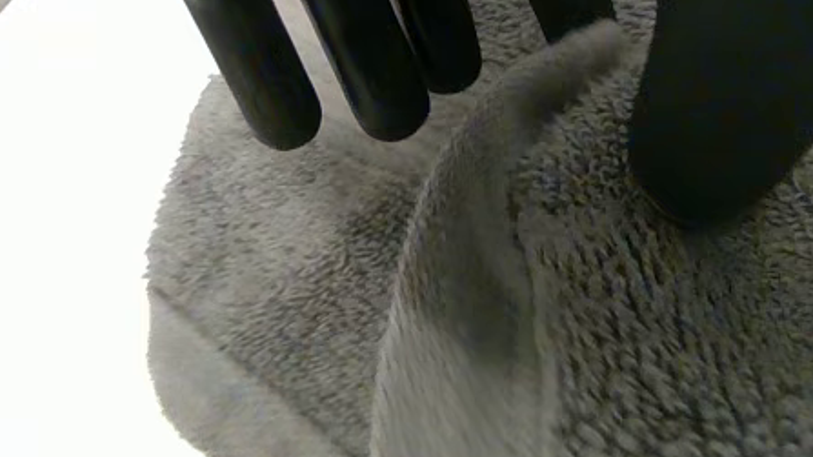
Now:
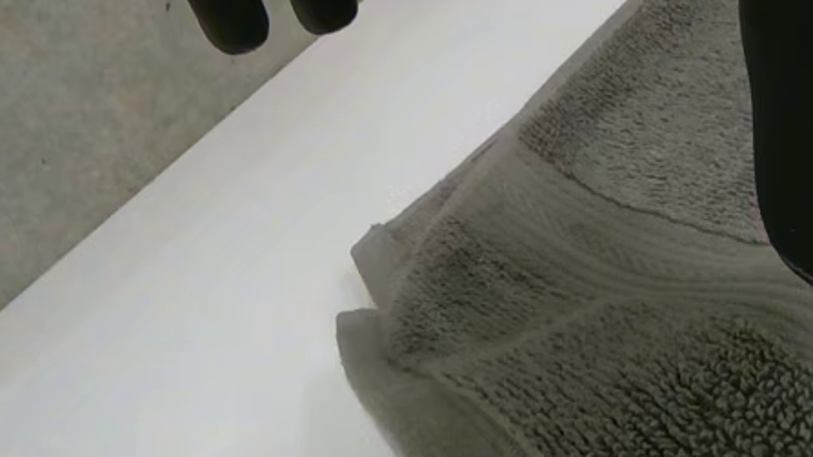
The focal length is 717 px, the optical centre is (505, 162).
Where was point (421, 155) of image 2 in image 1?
[167, 14]
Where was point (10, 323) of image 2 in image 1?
out of view
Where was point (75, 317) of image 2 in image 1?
out of view
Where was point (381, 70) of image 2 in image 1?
out of view
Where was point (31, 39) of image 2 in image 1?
out of view
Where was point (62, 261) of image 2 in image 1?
out of view
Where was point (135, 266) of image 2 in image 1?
out of view
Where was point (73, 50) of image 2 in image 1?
out of view
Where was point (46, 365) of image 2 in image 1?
out of view
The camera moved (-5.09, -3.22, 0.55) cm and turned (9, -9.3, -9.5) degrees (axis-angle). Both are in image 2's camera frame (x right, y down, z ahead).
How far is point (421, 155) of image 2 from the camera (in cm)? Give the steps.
Match in image 1: (167, 14)
Lens distortion: small
Corrected for the turn = (167, 14) rotated by (-9, 9.3, 9.5) degrees = (323, 93)
Parallax in x = 323 - 421 = -98 px
Pixels from centre = 323 - 505 = -182 px
Depth = (focal length * move right - pixels from centre * move ahead) / parallax = (717 * (-5.09) - (-182) * 0.55) / (-98) = (-3649.53 - (-100.1)) / (-98) = -3549.43 / (-98) = 36.2 cm
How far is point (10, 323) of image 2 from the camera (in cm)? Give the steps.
Match in image 1: out of view, so can't triangulate
Depth: about 53.6 cm
